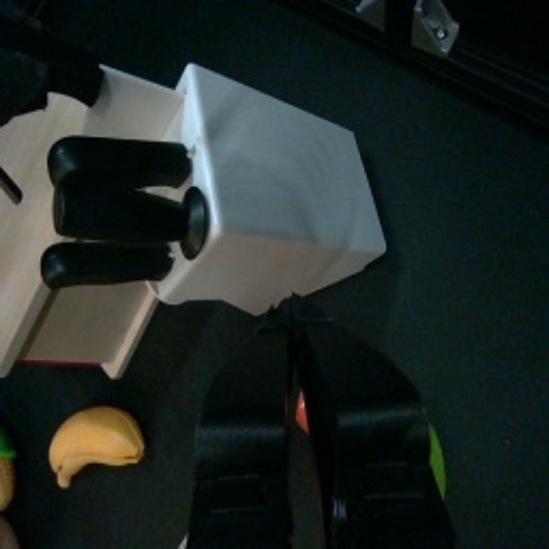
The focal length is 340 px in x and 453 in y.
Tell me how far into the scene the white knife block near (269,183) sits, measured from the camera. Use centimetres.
That's 16.1 centimetres.
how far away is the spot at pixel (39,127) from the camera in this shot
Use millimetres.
The camera is 222 millimetres from the spot at pixel (39,127).
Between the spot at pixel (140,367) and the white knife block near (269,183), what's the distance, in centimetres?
Somewhere around 20.1 centimetres.
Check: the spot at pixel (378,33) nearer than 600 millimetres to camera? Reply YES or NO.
YES
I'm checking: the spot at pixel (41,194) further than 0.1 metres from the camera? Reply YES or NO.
YES
